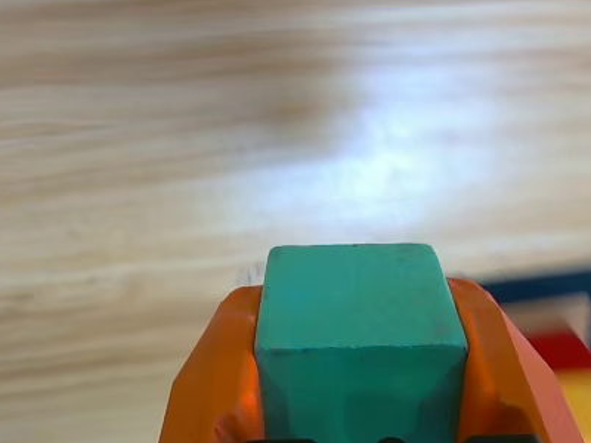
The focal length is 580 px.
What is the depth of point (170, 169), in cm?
23.6
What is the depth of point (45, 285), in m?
0.257
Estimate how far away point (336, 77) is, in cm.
22.4
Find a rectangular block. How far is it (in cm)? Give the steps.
Location: (362, 347)
Edge pixels: (256, 351), (465, 348)
Size in pixels = √((465 - 256)² + (351 - 348)²) = 209 px
True size ≈ 4.0 cm
Distance from the camera = focal length · true size / size in pixels = 580 · 4.0 / 209 = 11.1 cm
